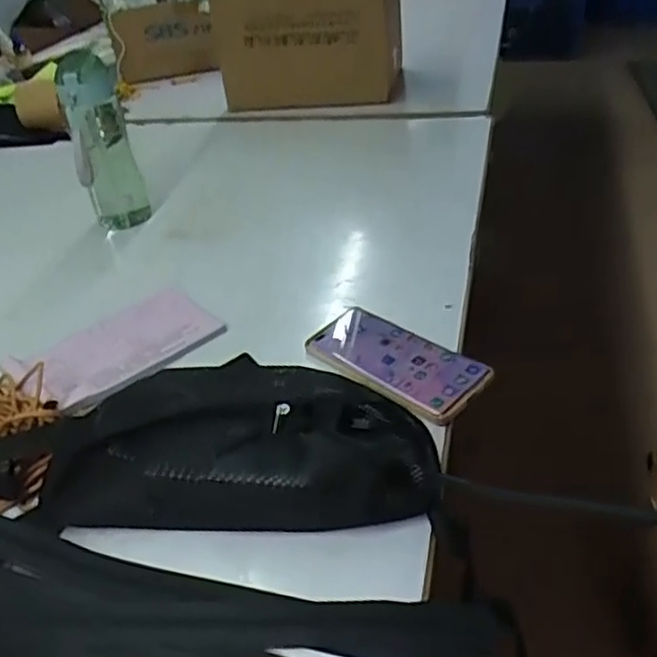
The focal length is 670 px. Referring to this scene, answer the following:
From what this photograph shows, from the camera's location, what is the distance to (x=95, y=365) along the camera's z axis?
63.2cm

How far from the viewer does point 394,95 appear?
1301mm

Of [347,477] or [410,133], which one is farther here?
[410,133]

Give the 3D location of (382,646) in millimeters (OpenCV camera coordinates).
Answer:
(32, 190, 402)

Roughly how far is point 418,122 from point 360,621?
2.768 ft

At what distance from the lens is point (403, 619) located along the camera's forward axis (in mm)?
417

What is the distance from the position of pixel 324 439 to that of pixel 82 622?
0.630 feet

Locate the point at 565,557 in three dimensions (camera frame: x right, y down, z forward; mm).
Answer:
(359, 346, 1017)

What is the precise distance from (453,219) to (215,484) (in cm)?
97.0

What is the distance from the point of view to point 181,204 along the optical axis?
884 millimetres

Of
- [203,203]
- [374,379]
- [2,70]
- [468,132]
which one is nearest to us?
[374,379]

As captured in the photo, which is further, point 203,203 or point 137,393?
point 203,203

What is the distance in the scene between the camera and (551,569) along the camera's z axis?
101.9 centimetres

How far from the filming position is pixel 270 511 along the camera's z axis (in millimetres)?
460

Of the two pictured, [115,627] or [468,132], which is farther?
[468,132]

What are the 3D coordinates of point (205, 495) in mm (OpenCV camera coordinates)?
(-84, 115, 462)

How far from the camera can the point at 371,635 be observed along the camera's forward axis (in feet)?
1.339

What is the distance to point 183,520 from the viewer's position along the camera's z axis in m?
0.477

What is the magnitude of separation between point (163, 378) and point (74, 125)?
0.398 m

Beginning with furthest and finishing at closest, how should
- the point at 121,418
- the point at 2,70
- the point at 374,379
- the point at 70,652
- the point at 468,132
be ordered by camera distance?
the point at 2,70 > the point at 468,132 > the point at 374,379 > the point at 121,418 > the point at 70,652

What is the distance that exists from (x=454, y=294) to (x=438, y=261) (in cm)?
8.5

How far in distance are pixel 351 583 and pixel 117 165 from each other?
0.612 m

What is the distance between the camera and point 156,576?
1.498 ft
